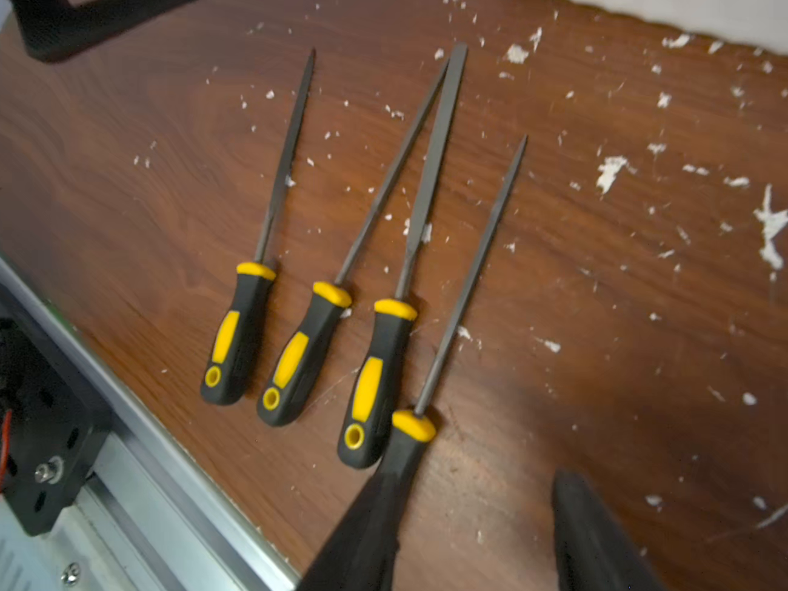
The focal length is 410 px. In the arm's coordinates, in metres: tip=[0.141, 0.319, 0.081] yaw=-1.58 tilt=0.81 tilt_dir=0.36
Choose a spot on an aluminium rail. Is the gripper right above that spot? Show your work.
Aluminium rail: pixel (158, 506)
Going straight down, the gripper lands at: (517, 457)
Error right in the picture ≈ -0.188 m
Error up in the picture ≈ -0.033 m
Picture right, in the arm's axes = (cos(yaw), sin(yaw)) = (cos(-1.58), sin(-1.58)) = (-0.009, -1.000)
Picture up, in the arm's axes = (-sin(yaw), cos(yaw)) = (1.000, -0.009)
Move = error right × picture right + error up × picture up = -0.188 × (-0.009, -1.000) + (-0.033) × (1.000, -0.009) = (-0.031, 0.188) m
Goal = tip + move = (0.141, 0.319) + (-0.031, 0.188) = (0.110, 0.507) m
Distance to move = √((-0.031)² + 0.188²) = 0.191 m
Lined up (within 0.02 m)? 0.191 ≥ 0.02, so no
